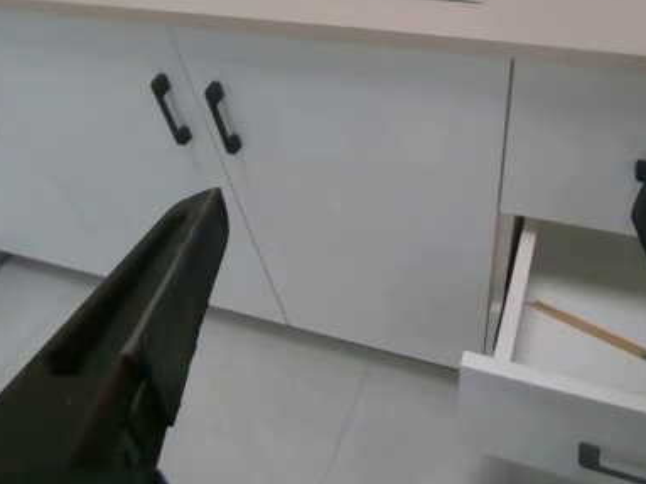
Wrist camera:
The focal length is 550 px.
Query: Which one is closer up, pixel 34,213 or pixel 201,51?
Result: Pixel 201,51.
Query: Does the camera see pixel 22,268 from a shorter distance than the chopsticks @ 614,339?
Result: No.
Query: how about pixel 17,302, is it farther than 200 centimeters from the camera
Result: No.
